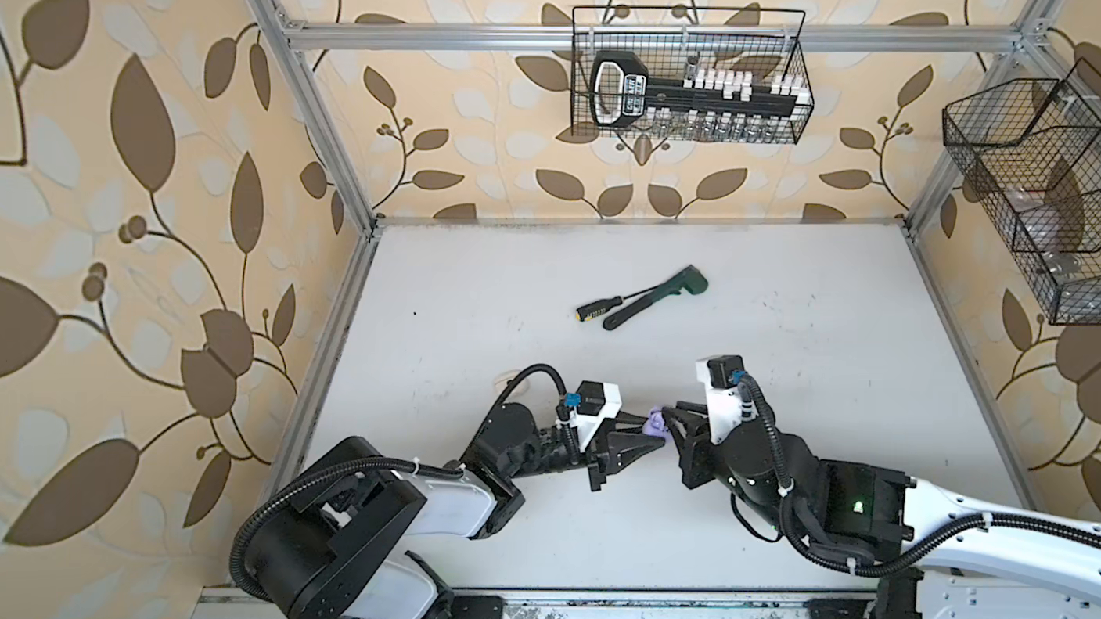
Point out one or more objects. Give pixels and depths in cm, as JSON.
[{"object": "black socket tool set", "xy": [623, 91], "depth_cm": 84.8}, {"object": "black yellow screwdriver", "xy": [589, 311], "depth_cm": 105.8}, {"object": "green pipe wrench", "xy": [689, 279], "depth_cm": 110.9}]
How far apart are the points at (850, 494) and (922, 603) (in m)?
0.228
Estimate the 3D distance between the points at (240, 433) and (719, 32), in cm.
95.7
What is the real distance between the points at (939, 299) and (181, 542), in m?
1.324
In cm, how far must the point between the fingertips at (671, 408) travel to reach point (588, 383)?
12.0
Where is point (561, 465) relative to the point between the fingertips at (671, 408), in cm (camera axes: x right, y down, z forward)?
-13.5, 6.7, -1.4
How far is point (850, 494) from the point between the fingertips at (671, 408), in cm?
23.9
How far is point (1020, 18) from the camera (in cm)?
91.3
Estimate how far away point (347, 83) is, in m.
1.023
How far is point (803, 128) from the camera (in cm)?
87.7
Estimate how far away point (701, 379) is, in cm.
63.0
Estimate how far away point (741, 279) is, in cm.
113.6
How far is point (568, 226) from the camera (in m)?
1.225
